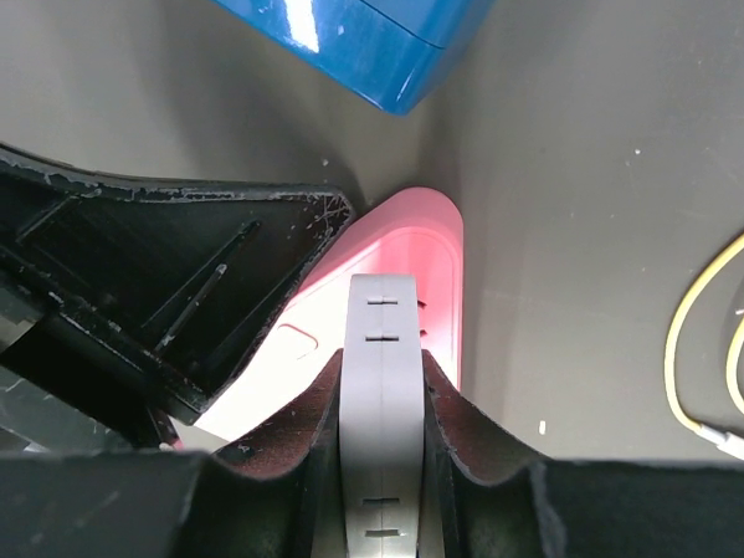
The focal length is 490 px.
(1) The small white connector near x=729, y=443 won't move. To reach it, does the blue cube socket near x=388, y=44 go up or down in the image? Answer in JSON.
Solution: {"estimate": "down"}
(2) Is the small white connector near x=729, y=443 to the left or right of the blue cube socket near x=388, y=44 in the image? Answer in JSON.
Solution: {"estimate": "right"}
(3) In this wrist-camera image, is the blue cube socket near x=388, y=44 farther from the camera than the small white connector near x=729, y=443 or closer to it? Answer in JSON.
Solution: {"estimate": "closer"}
